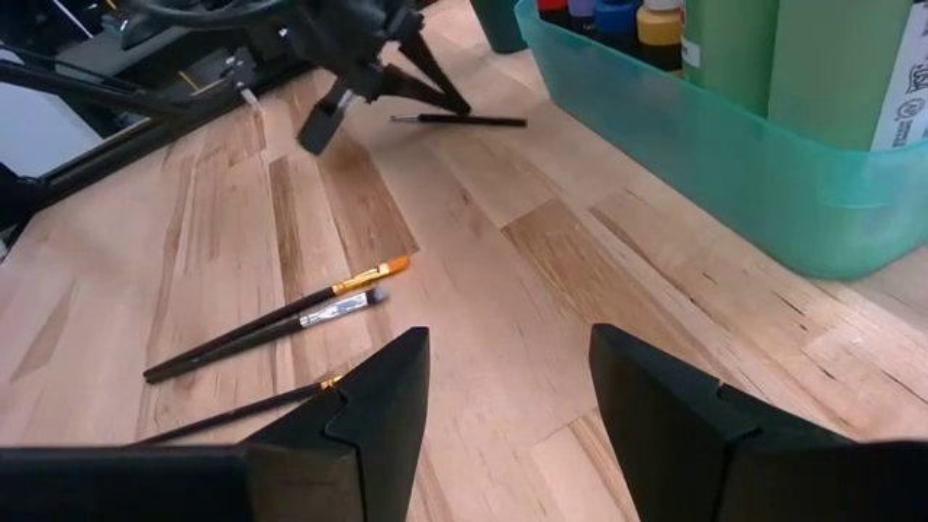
> If the long dark handle at pixel (316, 297) were nudged away from the picture's centre line, which way would it travel, right or left?
left
> To keep clear of the long dark handle at pixel (316, 297), which way should the gripper head, right or left, from the camera's view?
right
> If a spotlight crossed the photo starting at the left edge, would it light the green tray at pixel (827, 203) after or before lighting the centre?
after
